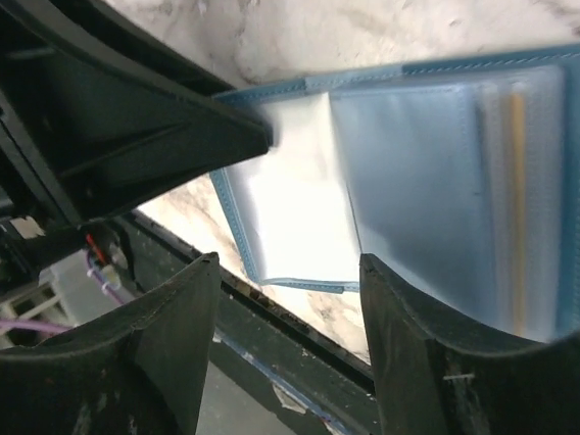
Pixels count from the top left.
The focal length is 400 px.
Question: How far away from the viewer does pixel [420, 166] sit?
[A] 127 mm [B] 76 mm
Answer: A

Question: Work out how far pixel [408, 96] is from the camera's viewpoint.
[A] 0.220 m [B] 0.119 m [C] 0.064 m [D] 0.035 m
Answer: B

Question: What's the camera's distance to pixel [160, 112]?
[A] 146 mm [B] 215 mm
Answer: A

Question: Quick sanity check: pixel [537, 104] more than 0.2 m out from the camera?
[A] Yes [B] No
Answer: B

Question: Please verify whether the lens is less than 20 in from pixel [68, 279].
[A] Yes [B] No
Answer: B

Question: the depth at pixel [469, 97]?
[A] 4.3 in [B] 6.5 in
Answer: A

